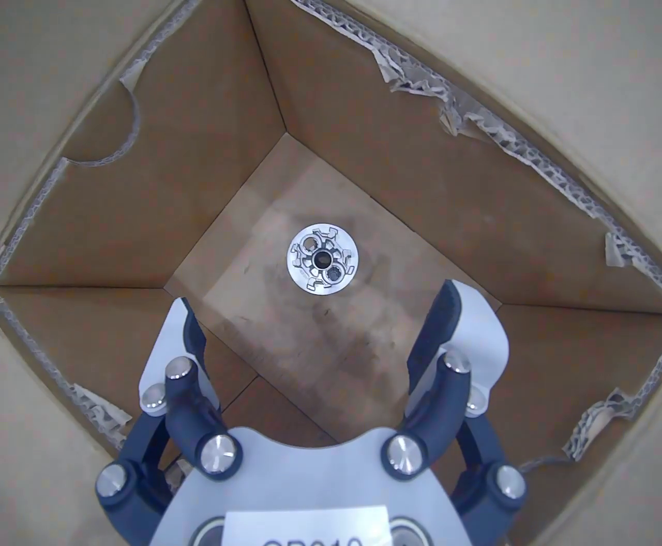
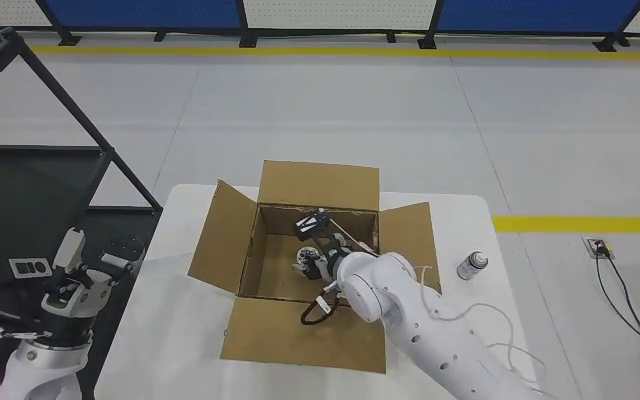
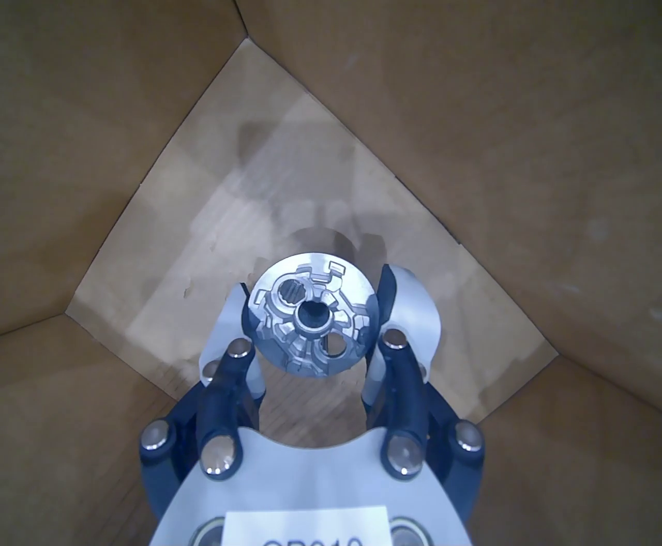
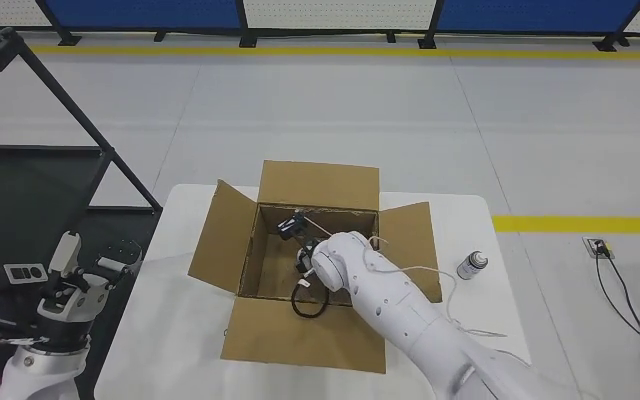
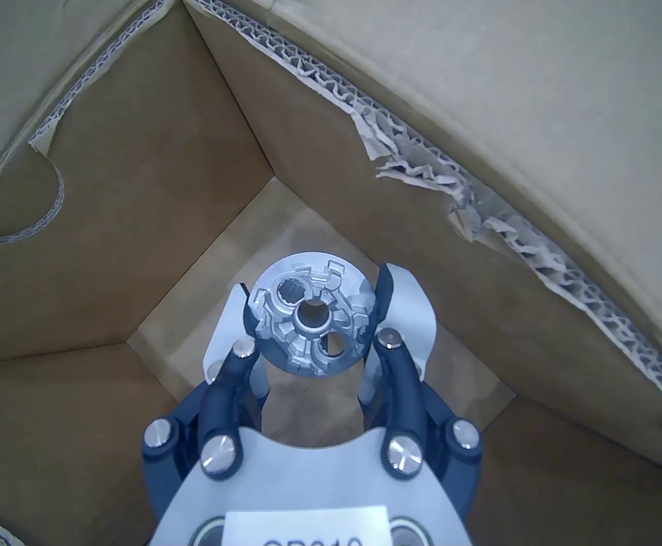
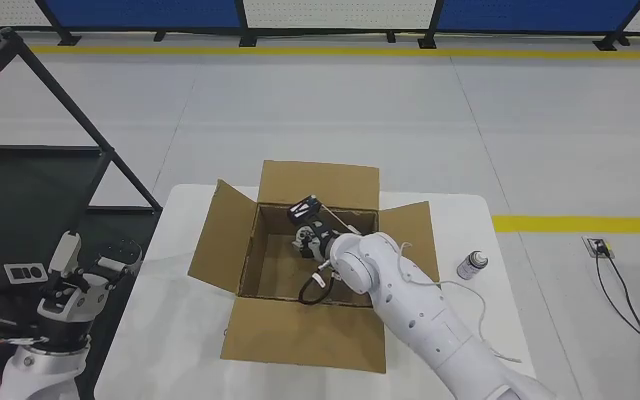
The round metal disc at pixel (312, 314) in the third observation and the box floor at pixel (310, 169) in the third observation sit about 91 millimeters from each other.
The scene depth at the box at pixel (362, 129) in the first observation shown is 174 millimeters.
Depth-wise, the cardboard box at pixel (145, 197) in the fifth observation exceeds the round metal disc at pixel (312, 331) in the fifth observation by 48 millimeters.
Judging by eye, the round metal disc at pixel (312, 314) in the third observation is 103 millimeters from the camera.
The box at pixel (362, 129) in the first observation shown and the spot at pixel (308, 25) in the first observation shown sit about 68 millimeters from each other.
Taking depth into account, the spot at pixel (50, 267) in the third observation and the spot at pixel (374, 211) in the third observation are 191 millimeters apart.
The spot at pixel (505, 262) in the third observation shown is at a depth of 132 millimeters.
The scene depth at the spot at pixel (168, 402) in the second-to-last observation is 219 millimeters.
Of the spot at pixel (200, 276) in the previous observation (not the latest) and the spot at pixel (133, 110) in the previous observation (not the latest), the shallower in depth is the spot at pixel (133, 110) in the previous observation (not the latest).
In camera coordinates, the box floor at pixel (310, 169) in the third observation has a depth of 149 millimeters.
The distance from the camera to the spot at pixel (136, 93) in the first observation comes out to 129 millimeters.
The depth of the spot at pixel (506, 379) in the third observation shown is 178 millimeters.
